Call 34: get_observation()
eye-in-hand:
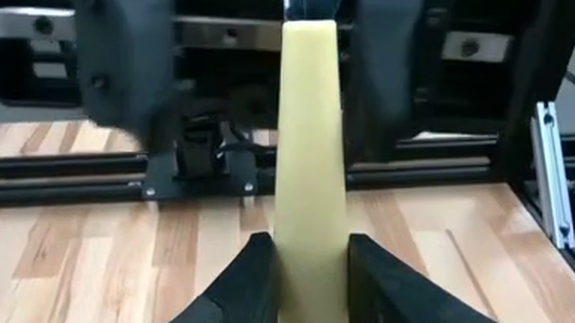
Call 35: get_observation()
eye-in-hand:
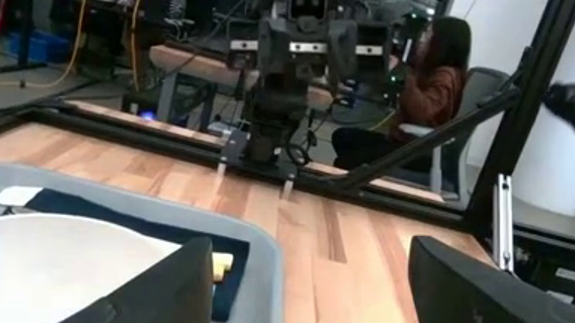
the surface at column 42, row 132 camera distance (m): 0.708
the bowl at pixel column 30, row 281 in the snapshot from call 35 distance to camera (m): 0.309
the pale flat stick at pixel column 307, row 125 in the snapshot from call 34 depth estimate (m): 0.109
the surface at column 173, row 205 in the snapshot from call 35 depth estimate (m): 0.543
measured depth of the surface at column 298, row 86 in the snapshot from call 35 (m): 0.706
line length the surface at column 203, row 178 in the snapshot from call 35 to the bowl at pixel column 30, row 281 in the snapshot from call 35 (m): 0.414
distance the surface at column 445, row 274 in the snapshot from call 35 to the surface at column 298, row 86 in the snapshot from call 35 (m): 0.630
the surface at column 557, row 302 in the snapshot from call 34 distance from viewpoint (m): 0.421
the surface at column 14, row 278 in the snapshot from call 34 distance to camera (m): 0.432
